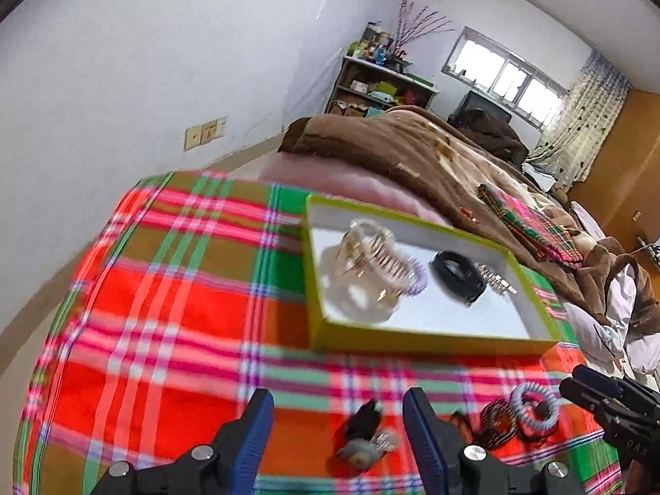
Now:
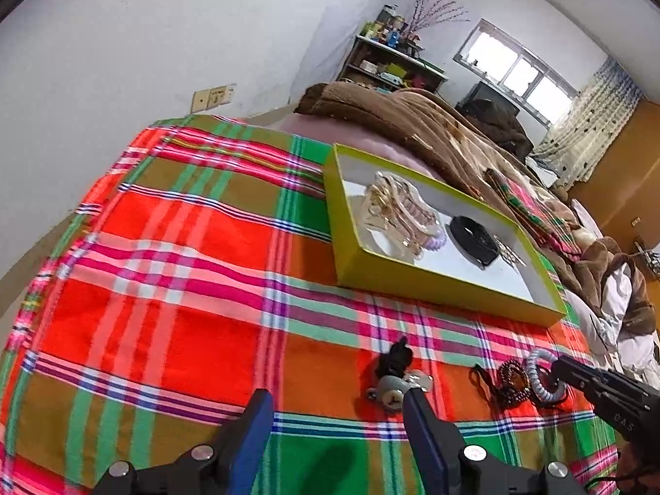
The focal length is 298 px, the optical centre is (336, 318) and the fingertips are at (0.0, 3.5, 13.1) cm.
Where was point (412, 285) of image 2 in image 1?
[384, 343]
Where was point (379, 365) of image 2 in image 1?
[349, 427]
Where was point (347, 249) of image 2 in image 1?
[317, 314]
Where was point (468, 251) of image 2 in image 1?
[452, 288]
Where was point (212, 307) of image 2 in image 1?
[193, 383]
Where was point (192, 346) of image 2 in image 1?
[178, 419]
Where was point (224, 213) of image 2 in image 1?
[203, 283]
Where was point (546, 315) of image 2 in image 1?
[537, 346]
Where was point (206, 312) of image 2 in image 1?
[187, 388]
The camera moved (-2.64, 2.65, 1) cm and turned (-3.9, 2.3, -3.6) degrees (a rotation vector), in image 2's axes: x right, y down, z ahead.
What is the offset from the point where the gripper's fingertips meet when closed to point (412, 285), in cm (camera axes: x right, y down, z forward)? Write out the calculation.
Same point in image 1: (384, 343)
Lens distortion: small
With the camera's turn undone = (384, 343) rotated by (3.9, -2.3, 3.6) degrees = (371, 325)
Disparity in x = 371 − 412 = -41 px
Pixels from centre = 371 − 336 = 35 px
Depth = (focal length × move right − pixels from centre × move ahead) ÷ disparity = (298 × (-2.64) − 35 × 1) ÷ (-41) = (-786.72 − 35) ÷ (-41) = -821.72 ÷ (-41) = 20.0 cm
Right of the camera = (x − centre x) × depth ÷ focal length = (412 − 336) × 20.0 ÷ 298 = 5.1 cm
Down from the camera = (y − centre y) × depth ÷ focal length = (285 − 318) × 20.0 ÷ 298 = -2.2 cm
Offset = (right, down, depth) − fingertips = (5.1, -2.2, 20.0) − (0.0, 3.5, 13.1) = (5.1, -5.7, 6.9) cm
Is that point where the fingertips would close? no
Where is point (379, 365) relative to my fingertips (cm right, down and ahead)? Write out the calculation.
Same point in image 1: (349, 427)
Lens distortion: small
With the camera's turn undone = (349, 427) rotated by (3.9, -2.3, 3.6) degrees = (331, 405)
Disparity in x = 331 − 379 = -48 px
Pixels from centre = 331 − 336 = -5 px
Depth = (focal length × move right − pixels from centre × move ahead) ÷ disparity = (298 × (-2.64) − (-5) × 1) ÷ (-48) = (-786.72 − (-5)) ÷ (-48) = -781.72 ÷ (-48) = 16.3 cm
Right of the camera = (x − centre x) × depth ÷ focal length = (379 − 336) × 16.3 ÷ 298 = 2.4 cm
Down from the camera = (y − centre y) × depth ÷ focal length = (365 − 318) × 16.3 ÷ 298 = 2.6 cm
Offset = (right, down, depth) − fingertips = (2.4, 2.6, 16.3) − (0.0, 3.5, 13.1) = (2.4, -0.9, 3.2) cm
Is that point where the fingertips would close? no
